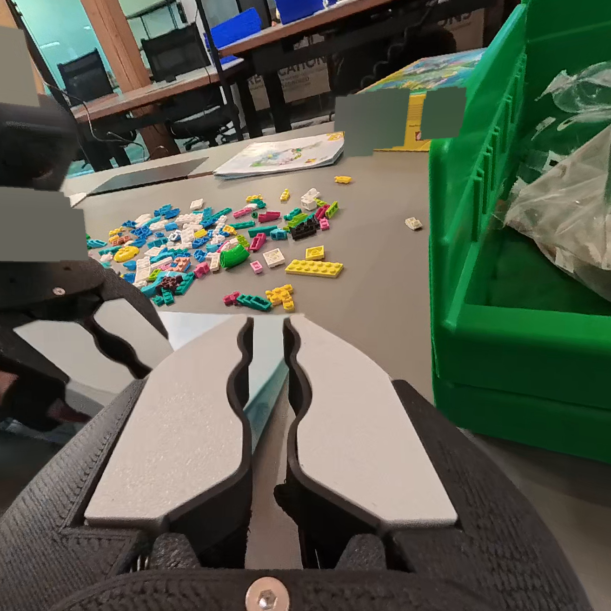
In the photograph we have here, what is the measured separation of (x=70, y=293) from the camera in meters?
0.193

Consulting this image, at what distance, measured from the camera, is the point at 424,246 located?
314 mm

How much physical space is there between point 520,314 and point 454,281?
0.071 feet

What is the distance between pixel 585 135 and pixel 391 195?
223mm

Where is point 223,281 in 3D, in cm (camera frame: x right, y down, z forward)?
(-7.9, -2.0, 34.2)

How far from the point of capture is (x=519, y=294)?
0.706ft

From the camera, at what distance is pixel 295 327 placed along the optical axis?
0.374 ft

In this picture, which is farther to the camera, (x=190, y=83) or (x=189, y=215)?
(x=190, y=83)

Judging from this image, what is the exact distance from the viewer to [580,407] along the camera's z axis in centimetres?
12.2

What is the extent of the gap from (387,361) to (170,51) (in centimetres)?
351.3

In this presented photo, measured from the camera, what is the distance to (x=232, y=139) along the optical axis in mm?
3171

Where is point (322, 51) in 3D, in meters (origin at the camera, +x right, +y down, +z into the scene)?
(0.048, -0.999, 1.623)

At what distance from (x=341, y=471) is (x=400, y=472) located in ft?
0.036

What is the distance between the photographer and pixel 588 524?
0.139 metres

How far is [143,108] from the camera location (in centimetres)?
215.9

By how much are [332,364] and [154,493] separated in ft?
0.173

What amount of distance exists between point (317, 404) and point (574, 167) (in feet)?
0.475

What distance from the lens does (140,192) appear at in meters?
0.664

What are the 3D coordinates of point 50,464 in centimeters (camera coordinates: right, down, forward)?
(-4.9, 3.1, 6.4)
